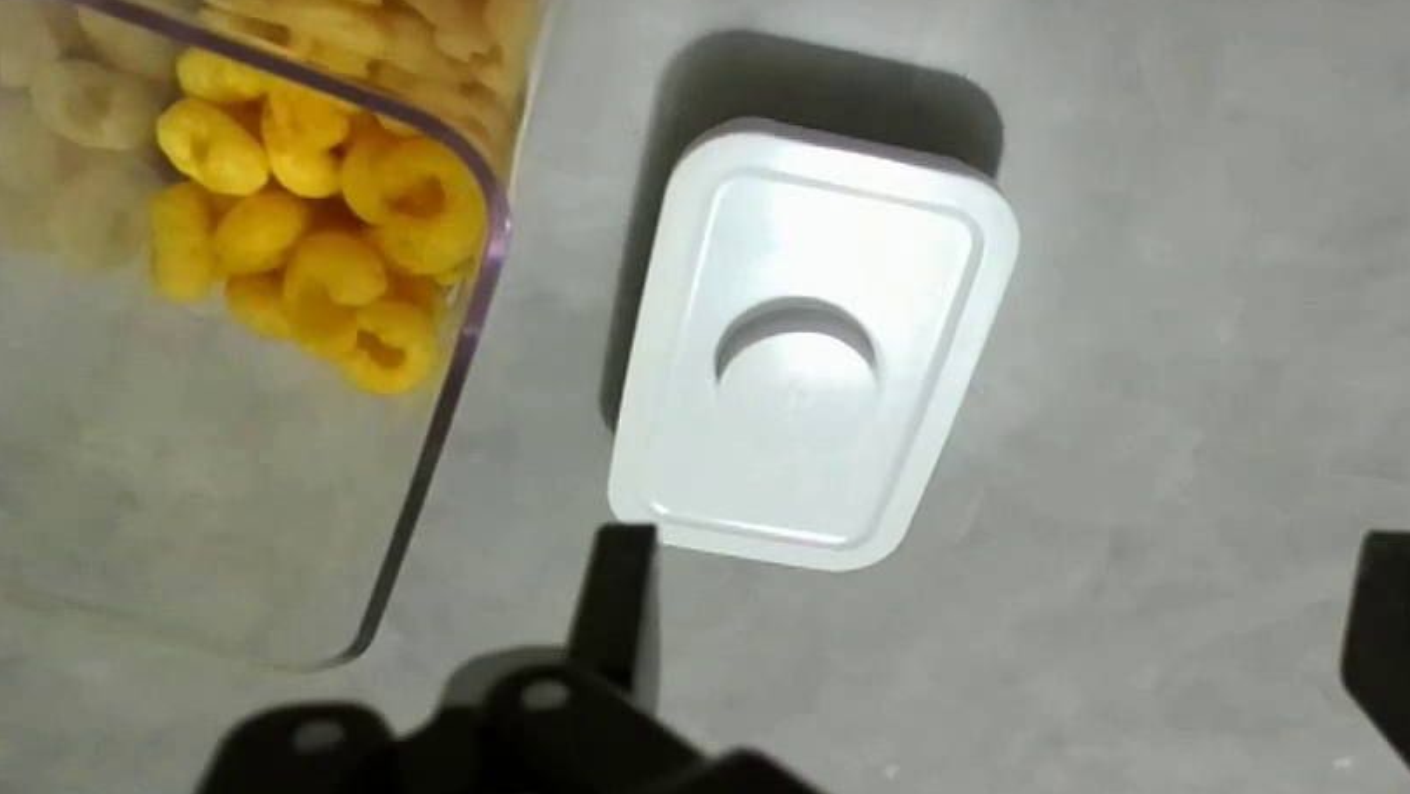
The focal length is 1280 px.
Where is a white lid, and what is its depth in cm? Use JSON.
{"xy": [832, 253], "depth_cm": 38.5}
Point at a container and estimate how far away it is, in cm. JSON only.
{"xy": [136, 67], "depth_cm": 34.1}
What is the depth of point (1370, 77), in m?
0.38
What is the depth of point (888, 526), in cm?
44.9
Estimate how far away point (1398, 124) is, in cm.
38.5
